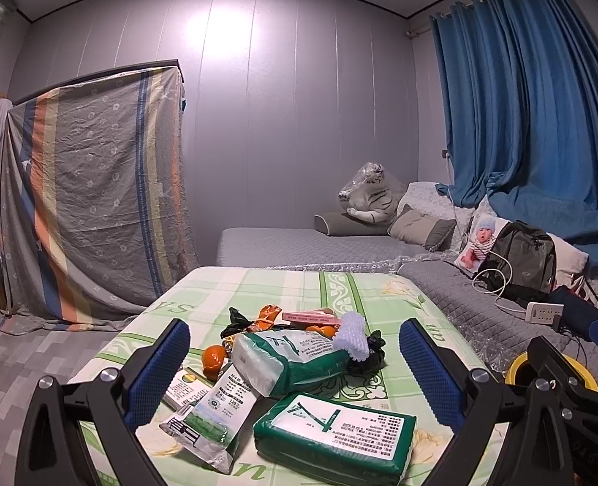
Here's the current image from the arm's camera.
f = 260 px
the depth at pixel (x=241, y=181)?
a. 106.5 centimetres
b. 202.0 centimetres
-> b
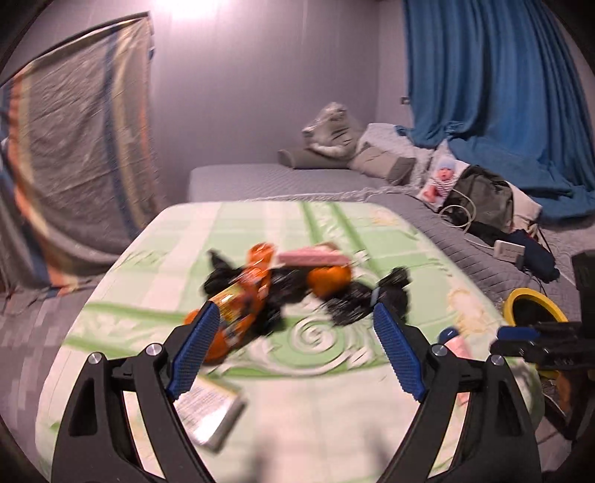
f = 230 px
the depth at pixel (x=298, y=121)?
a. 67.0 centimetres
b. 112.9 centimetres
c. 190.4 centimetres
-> c
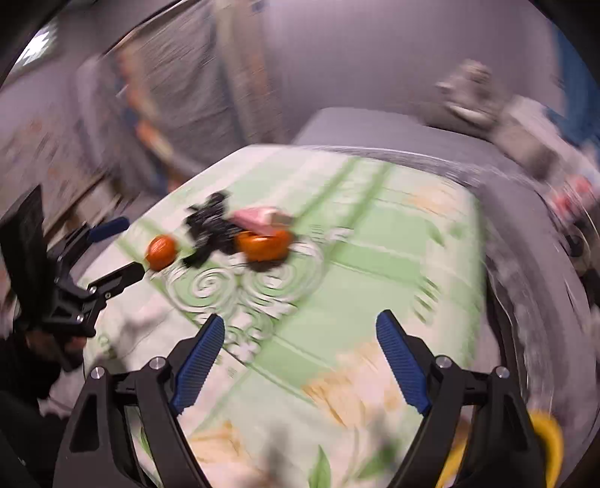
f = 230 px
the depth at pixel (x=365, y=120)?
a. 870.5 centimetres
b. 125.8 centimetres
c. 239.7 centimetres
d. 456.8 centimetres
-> b
